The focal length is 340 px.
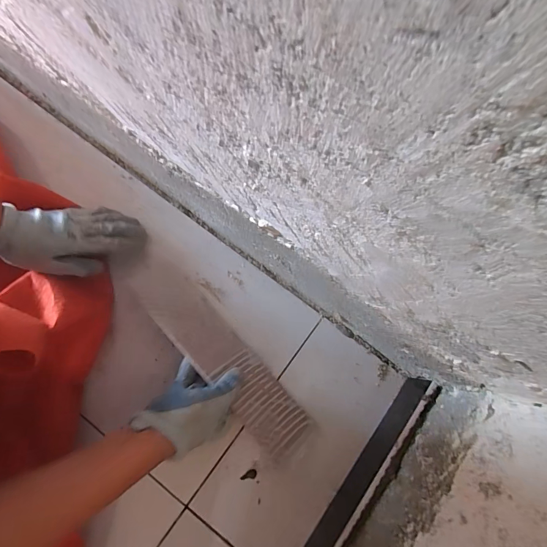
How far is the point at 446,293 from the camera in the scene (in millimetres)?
243

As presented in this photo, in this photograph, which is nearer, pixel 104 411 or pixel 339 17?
pixel 339 17

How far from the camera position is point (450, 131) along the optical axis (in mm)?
132

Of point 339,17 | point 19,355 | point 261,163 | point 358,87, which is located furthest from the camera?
point 19,355

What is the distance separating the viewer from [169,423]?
363 mm

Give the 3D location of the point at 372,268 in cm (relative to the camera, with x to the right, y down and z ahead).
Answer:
(8.3, -0.4, 29.0)

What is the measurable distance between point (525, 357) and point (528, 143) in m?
0.191

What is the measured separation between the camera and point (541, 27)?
0.292 feet

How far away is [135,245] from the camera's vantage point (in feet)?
1.698

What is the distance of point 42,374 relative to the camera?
0.416 meters

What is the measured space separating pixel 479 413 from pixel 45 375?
0.490 meters

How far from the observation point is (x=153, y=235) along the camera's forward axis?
567 millimetres

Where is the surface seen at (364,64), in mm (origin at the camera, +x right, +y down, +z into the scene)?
(35, -79, 131)

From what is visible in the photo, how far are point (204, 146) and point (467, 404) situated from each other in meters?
0.373

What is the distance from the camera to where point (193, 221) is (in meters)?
0.568

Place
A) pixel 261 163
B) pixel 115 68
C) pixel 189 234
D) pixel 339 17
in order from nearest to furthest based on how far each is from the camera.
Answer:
pixel 339 17, pixel 261 163, pixel 115 68, pixel 189 234

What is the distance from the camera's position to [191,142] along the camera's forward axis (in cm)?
31.6

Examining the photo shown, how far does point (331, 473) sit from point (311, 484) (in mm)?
32

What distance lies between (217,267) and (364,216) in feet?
1.171

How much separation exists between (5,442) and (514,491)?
47.2 centimetres

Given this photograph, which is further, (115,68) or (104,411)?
(104,411)

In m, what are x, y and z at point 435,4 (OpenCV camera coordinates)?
(0.047, -0.078, 0.100)

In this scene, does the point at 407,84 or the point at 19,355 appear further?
the point at 19,355
